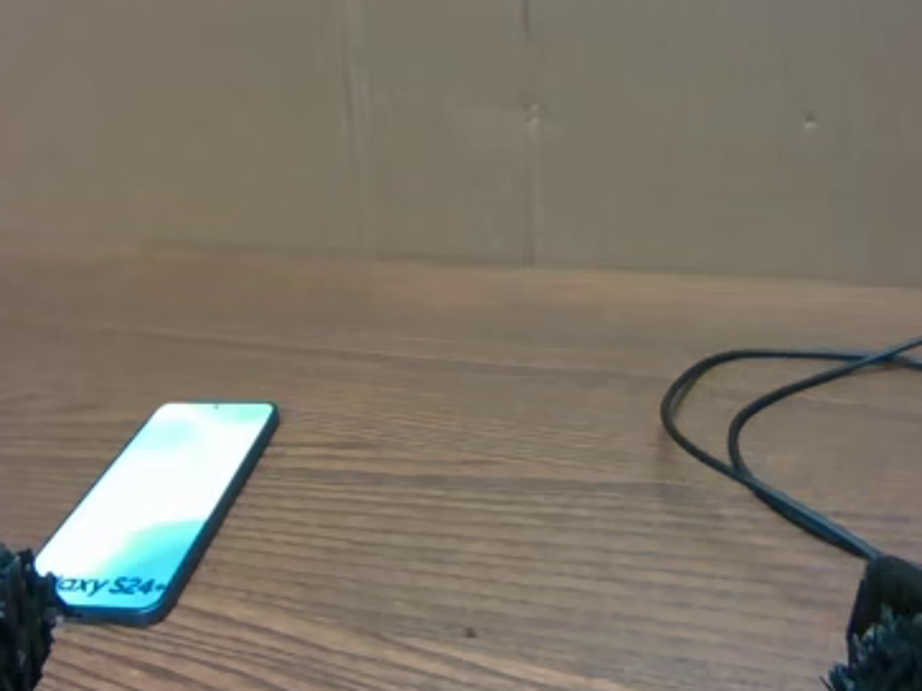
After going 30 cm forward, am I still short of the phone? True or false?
false
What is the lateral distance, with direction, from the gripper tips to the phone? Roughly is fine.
left: 15 cm
